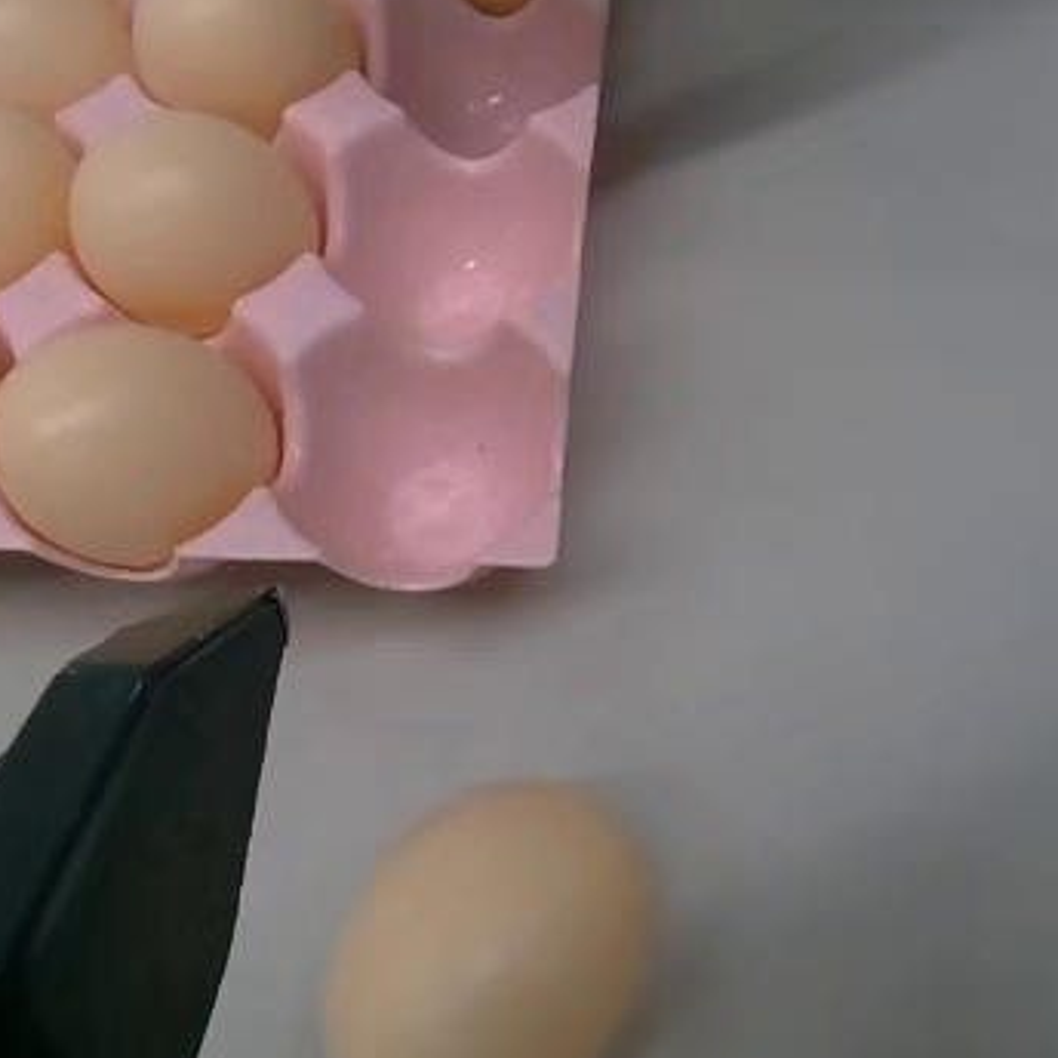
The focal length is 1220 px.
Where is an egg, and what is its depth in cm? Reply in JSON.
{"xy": [493, 958], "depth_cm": 14.1}
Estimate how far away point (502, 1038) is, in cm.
14.0
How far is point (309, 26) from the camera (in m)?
0.223
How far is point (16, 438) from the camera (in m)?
0.176
